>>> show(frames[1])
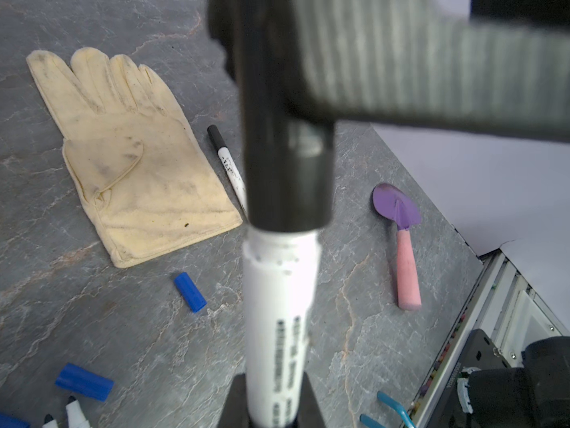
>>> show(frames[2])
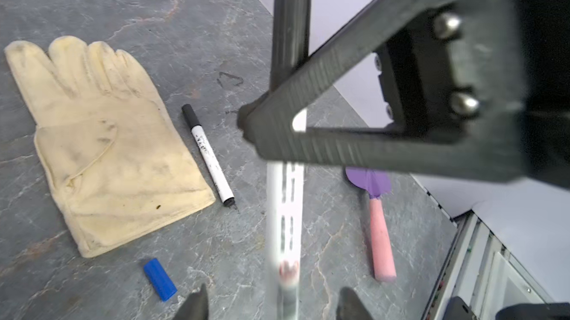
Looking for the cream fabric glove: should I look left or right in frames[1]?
left
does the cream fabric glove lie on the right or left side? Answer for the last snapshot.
left
